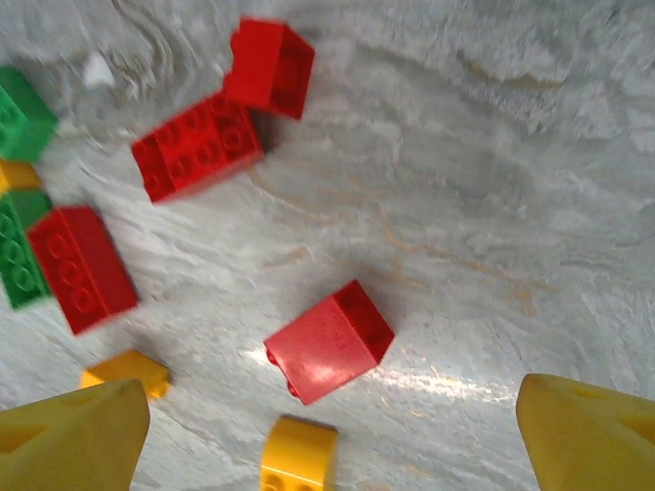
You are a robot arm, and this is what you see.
What is the depth gap between the gripper fingertips and the loose red lego, along the approach direction only? (in centimeters)
=> ~5.3 centimetres
